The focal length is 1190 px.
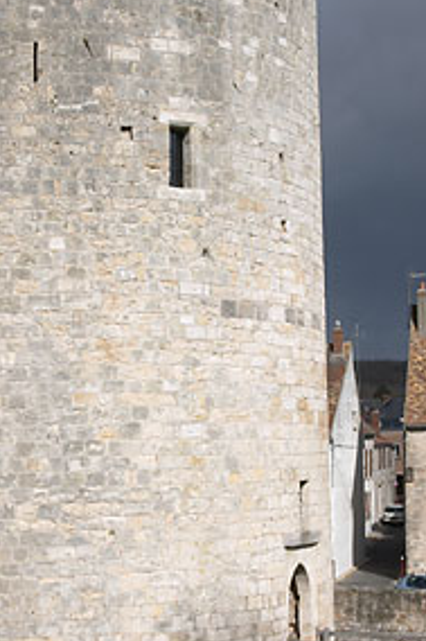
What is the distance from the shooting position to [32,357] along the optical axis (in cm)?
1115

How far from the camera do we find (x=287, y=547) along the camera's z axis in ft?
41.2

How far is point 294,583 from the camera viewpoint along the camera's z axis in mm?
13194

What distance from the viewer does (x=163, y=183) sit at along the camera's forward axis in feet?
38.3

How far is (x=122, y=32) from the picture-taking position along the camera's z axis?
461 inches

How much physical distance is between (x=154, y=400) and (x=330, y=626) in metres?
4.00

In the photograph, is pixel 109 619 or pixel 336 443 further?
pixel 336 443

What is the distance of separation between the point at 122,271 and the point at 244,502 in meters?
2.64

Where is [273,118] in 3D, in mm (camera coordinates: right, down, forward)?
(649, -2145, 12746)

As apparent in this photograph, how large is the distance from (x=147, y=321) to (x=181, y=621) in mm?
2911

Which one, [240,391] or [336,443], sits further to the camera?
[336,443]

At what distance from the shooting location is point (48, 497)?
11.0m

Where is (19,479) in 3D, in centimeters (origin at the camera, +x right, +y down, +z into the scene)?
(-181, 148, 1100)

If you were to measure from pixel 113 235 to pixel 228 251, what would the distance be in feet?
4.25

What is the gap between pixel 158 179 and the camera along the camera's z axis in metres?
11.7

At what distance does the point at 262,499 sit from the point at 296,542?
2.74 ft

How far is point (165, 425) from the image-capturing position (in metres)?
11.5

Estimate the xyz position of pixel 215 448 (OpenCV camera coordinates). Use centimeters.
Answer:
(2, 127, 1176)

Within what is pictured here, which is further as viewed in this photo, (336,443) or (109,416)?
(336,443)

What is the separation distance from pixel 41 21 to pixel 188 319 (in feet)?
10.4

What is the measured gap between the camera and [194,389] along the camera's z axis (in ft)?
38.4
